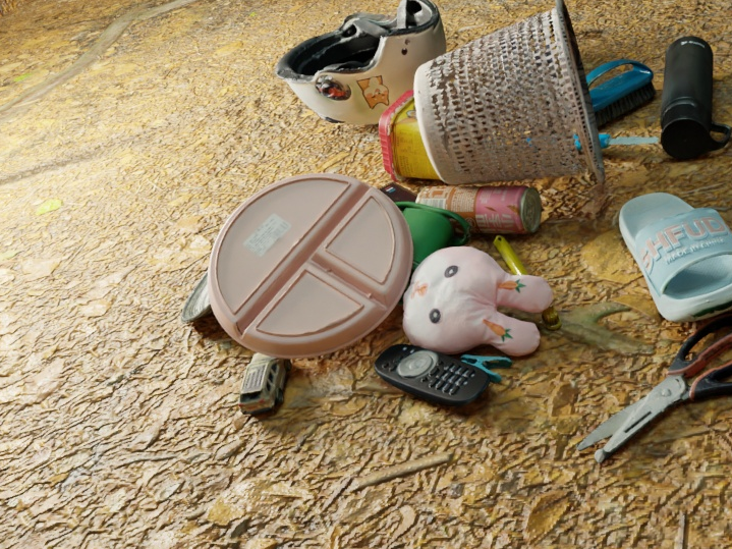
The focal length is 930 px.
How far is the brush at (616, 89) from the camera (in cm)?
130.8
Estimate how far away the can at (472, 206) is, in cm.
112.8
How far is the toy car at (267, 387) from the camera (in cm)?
96.6
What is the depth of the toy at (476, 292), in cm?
95.7
